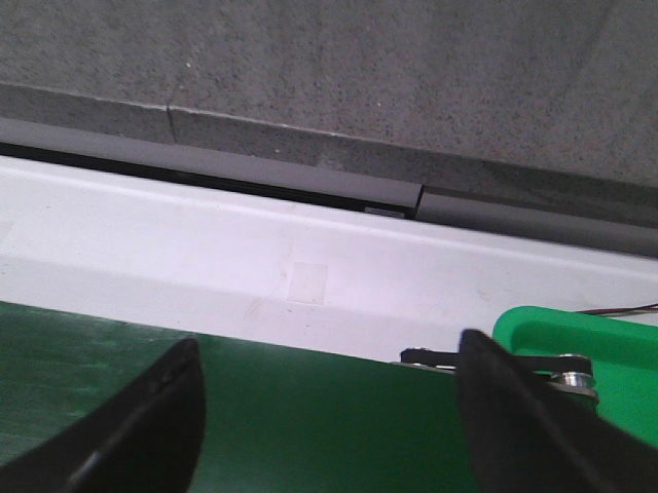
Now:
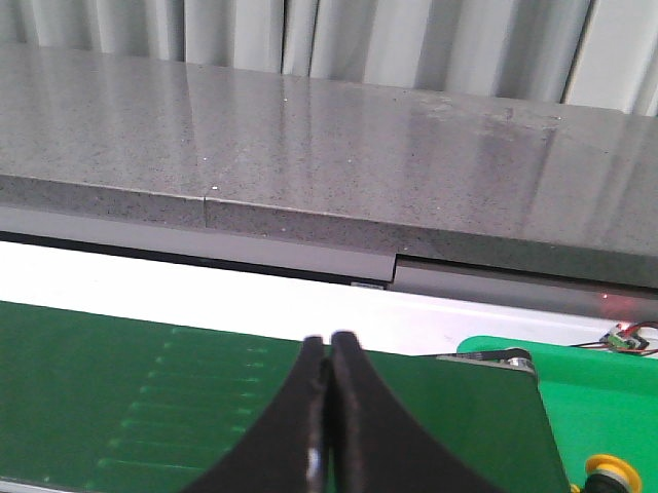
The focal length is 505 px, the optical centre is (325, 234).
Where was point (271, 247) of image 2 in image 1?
[263, 165]
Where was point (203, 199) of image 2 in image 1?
[165, 109]
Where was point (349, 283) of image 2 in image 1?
[362, 210]
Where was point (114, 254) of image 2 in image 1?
[66, 164]
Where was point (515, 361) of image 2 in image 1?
[573, 376]
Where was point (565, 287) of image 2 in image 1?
[635, 224]
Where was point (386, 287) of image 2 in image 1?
[407, 214]
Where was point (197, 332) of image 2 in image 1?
[162, 336]
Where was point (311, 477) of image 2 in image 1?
on the gripper
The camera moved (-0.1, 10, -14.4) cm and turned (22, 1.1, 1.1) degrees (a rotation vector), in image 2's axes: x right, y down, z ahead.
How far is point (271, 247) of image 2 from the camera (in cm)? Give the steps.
Same point in image 1: (263, 165)
Lens distortion: small
With the camera's turn undone = (263, 165) rotated by (-22, -1.1, -1.1) degrees = (252, 363)
Disparity in y = 363 - 247 = 116 px
Pixels from centre = 363 - 234 = 129 px
Depth = (focal length * move down - pixels from centre * move ahead) / disparity = (505 * 10 - 129 * (-14.4)) / 116 = (5050 - (-1857.6)) / 116 = 6907.6 / 116 = 59.5 cm
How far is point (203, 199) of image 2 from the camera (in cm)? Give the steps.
Same point in image 1: (165, 109)
Lens distortion: small
With the camera's turn undone = (165, 109) rotated by (-22, -1.1, -1.1) degrees = (157, 309)
Disparity in y = 309 - 199 = 110 px
Pixels from centre = 309 - 234 = 75 px
Depth = (focal length * move down - pixels from centre * move ahead) / disparity = (505 * 10 - 75 * (-14.4)) / 110 = (5050 - (-1080)) / 110 = 6130 / 110 = 55.7 cm
